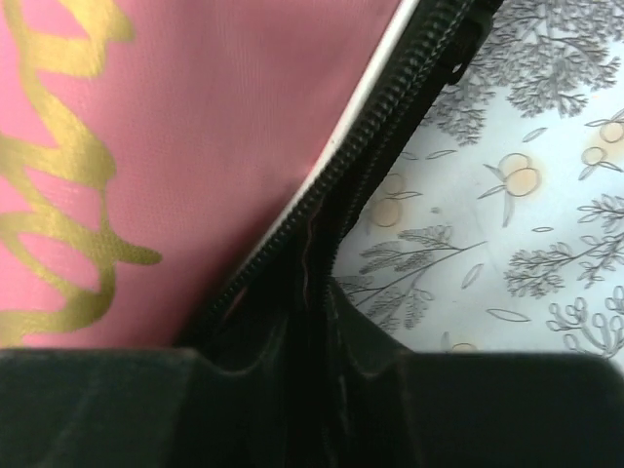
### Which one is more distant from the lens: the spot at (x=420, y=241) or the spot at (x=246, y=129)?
the spot at (x=420, y=241)

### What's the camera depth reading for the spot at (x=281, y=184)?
9.8 centimetres

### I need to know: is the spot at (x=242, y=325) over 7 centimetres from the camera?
yes

